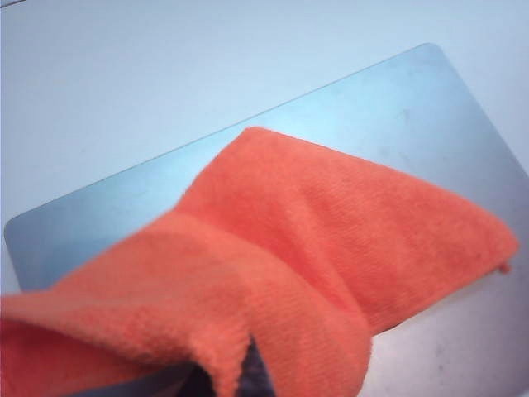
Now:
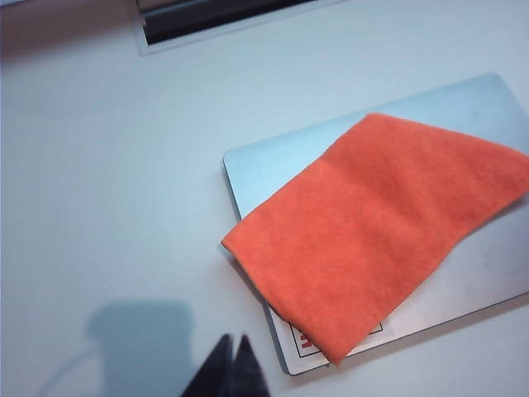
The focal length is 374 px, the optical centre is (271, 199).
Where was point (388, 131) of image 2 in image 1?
[275, 158]
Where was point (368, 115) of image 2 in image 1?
[246, 131]
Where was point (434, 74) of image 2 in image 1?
[351, 47]
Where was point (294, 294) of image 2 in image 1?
out of view
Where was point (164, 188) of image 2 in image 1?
out of view
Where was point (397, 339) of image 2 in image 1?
out of view
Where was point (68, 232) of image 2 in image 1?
out of view
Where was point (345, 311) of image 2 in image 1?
out of view
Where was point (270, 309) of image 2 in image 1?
out of view
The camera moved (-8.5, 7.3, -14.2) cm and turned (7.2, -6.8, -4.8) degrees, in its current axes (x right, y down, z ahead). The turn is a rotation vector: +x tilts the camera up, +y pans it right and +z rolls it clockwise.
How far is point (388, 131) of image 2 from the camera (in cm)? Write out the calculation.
In image 1: (275, 158)
Lens distortion: small
Corrected for the turn = (275, 158) rotated by (-7.2, 6.8, 4.8) degrees = (321, 207)
Shift in y = 207 − 131 = 76 px
Pixels from centre = 207 − 199 = 8 px
Depth = (focal length × move down − pixels from centre × move ahead) / shift = (374 × 7.3 − 8 × (-14.2)) / 76 = (2730.2 − (-113.6)) / 76 = 2843.8 / 76 = 37.4 cm
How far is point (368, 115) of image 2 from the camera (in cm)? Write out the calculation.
In image 1: (246, 131)
Lens distortion: small
Corrected for the turn = (246, 131) rotated by (-7.2, 6.8, 4.8) degrees = (294, 179)
Shift in x = 294 − 368 = -74 px
Pixels from centre = 294 − 271 = 23 px
Depth = (focal length × move right − pixels from centre × move ahead) / shift = (374 × (-8.5) − 23 × (-14.2)) / (-74) = (-3179 − (-326.6)) / (-74) = -2852.4 / (-74) = 38.5 cm
